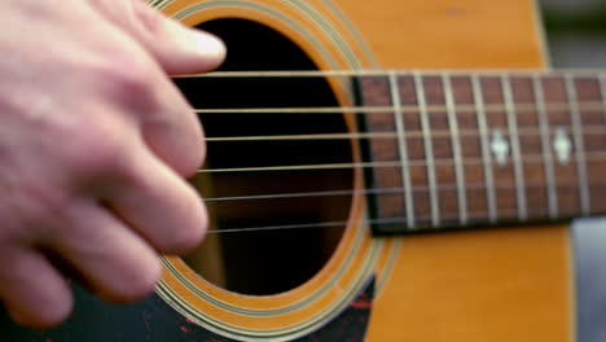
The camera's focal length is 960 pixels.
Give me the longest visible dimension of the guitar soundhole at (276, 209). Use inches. I'd guess 3.9 in.
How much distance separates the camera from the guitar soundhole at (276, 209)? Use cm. 38.1 cm.
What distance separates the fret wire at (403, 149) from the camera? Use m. Around 0.336 m.
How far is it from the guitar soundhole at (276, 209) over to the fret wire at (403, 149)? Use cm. Somewhere around 6.8 cm.
